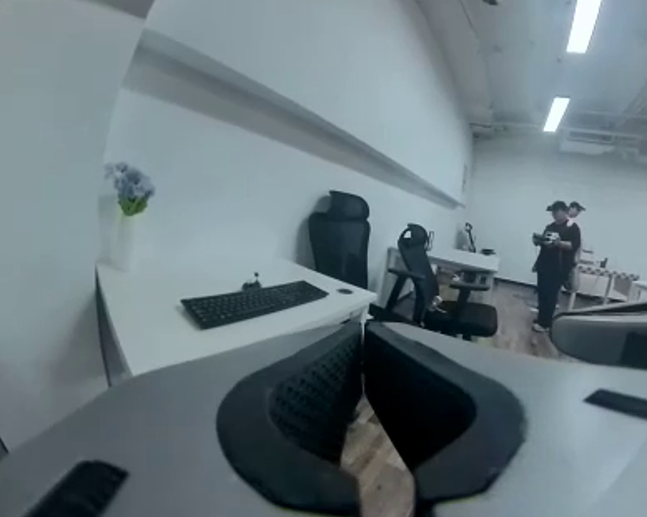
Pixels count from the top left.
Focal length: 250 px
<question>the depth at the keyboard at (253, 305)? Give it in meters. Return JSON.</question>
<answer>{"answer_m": 0.681}</answer>
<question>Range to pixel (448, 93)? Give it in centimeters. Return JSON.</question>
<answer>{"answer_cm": 245.6}</answer>
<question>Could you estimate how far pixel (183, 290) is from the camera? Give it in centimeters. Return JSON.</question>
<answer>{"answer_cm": 70.6}</answer>
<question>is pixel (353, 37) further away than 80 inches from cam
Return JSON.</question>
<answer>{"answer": false}</answer>
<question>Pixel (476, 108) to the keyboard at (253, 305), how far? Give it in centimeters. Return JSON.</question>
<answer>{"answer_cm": 441.9}</answer>
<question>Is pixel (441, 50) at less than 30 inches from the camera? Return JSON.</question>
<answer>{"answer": false}</answer>
